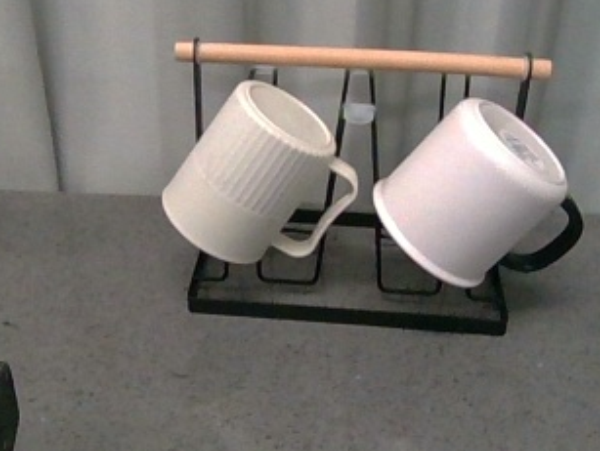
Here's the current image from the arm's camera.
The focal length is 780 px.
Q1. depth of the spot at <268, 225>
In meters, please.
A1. 0.504 m

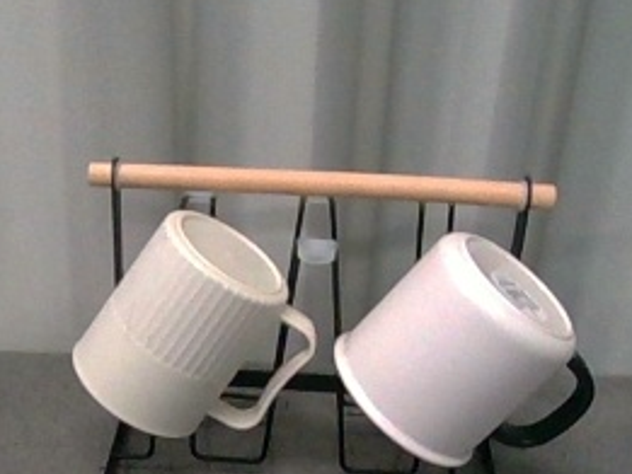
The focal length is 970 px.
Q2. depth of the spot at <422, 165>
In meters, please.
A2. 0.674 m

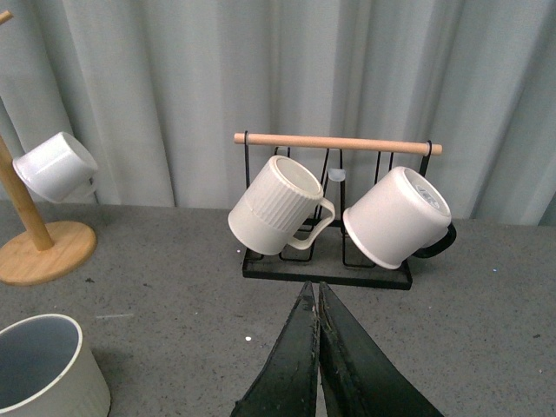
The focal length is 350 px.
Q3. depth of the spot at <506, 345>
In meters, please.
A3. 0.384 m

